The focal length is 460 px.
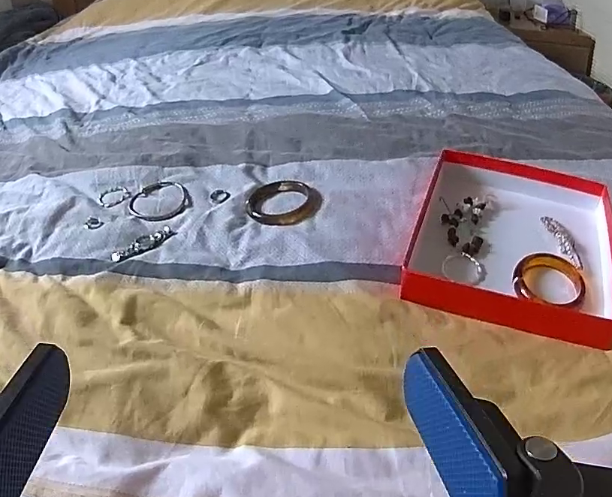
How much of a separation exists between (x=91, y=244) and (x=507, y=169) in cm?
47.3

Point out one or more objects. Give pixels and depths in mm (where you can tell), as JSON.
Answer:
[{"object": "amber bangle", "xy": [550, 281]}, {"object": "nightstand", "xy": [554, 40], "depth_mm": 1530}, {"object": "brown bangle", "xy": [284, 203]}, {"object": "large silver hoop", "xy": [160, 199]}, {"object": "silver chain", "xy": [562, 240]}, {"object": "red box", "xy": [423, 239]}]

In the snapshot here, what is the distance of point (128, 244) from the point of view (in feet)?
1.54

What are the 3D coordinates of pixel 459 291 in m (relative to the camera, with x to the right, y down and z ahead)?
(0.127, 0.036, 0.367)

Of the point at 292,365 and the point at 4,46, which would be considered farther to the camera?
the point at 4,46

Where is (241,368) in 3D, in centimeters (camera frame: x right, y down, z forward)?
(-4.8, 9.3, 34.8)

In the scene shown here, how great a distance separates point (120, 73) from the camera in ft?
3.12

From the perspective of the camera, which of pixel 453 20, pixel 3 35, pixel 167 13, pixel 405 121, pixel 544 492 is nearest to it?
pixel 544 492

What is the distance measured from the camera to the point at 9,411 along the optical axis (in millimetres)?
76

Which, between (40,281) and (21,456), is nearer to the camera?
(21,456)

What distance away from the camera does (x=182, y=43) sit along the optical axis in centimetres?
111.0

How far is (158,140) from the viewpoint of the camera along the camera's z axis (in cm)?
64.8

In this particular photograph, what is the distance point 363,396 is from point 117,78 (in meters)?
0.91

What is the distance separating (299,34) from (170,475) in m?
1.08

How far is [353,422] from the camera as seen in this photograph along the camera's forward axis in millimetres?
308

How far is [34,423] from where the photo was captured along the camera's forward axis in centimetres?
8.5

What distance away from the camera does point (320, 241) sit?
460 mm

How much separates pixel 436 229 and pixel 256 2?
1.23 m
